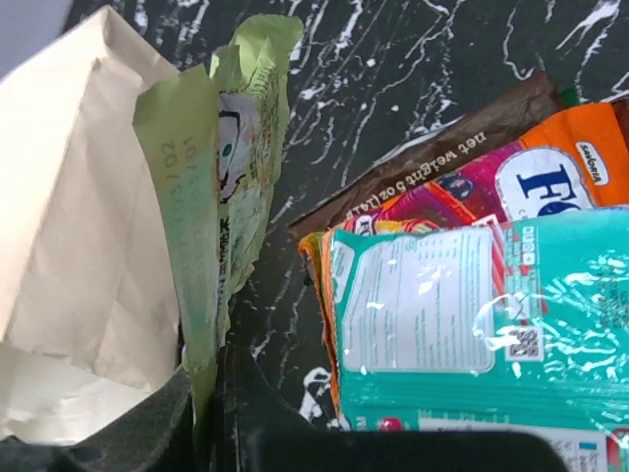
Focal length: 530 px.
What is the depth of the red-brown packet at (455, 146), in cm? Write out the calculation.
Physical size ≈ 16.8 cm
Edges: (293, 238), (556, 89)
Size in the image = sqrt((556 - 293)^2 + (238 - 89)^2) = 302 px
Distance from the camera = focal length * physical size / size in the image = 530 * 16.8 / 302 = 29.5 cm
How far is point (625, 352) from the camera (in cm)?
16.5
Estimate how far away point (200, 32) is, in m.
0.53
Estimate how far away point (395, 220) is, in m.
0.26
